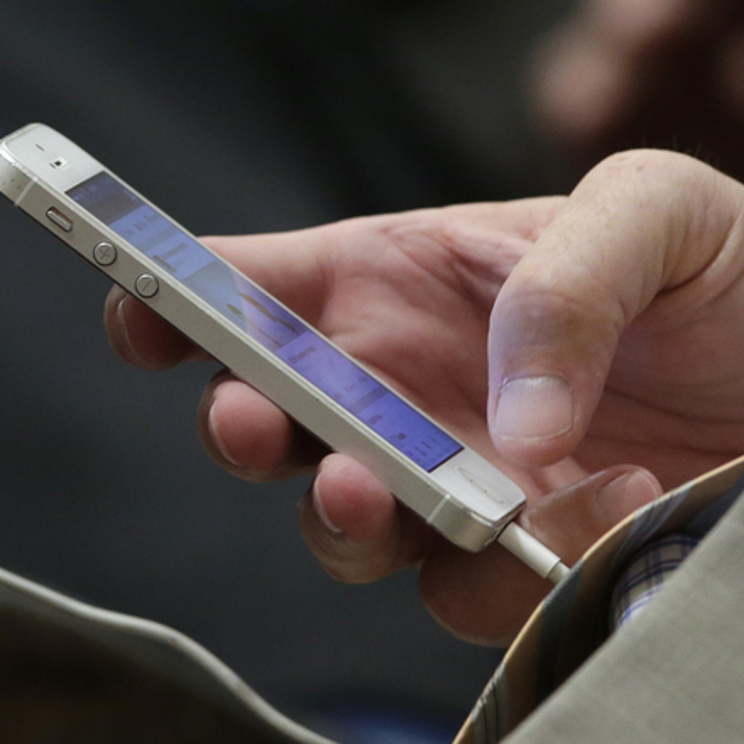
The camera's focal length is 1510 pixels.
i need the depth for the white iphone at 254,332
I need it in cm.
27.5
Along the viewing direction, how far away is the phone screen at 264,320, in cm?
27.9
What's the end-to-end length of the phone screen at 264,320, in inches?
3.3
